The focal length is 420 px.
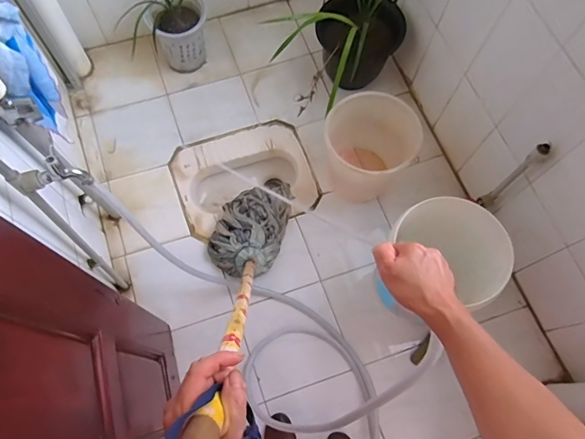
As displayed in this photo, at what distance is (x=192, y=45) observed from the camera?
157.5cm

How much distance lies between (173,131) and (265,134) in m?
0.35

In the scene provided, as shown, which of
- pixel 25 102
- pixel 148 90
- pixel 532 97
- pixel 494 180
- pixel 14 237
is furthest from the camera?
pixel 148 90

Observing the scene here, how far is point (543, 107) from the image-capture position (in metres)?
1.11

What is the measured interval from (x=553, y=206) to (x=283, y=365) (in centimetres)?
89.0

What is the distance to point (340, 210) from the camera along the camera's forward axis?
149.8cm

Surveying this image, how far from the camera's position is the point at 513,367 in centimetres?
38.7

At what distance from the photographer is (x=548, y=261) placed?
1.22m

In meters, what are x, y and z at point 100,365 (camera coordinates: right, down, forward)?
(-0.335, 0.254, 0.684)

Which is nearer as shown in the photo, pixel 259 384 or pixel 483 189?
pixel 259 384

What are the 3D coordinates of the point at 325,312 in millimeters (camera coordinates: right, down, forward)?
(103, 311, 1350)

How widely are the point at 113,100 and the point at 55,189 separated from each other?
616 millimetres

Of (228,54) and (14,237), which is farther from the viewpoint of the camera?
(228,54)

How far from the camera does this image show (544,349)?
1.32 meters

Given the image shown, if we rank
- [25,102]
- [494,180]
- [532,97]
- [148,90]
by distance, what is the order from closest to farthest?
1. [25,102]
2. [532,97]
3. [494,180]
4. [148,90]

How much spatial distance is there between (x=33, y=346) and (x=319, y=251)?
101.9 cm

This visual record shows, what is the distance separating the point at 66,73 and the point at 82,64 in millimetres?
72

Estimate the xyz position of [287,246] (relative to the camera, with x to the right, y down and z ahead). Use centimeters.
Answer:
(-2.2, 9.9, 142.2)

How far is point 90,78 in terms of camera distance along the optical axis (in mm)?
1644

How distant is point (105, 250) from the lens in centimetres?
134.0

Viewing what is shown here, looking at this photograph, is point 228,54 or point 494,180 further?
point 228,54

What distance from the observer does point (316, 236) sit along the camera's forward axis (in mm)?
1455

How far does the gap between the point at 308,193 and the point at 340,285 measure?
35.6 centimetres
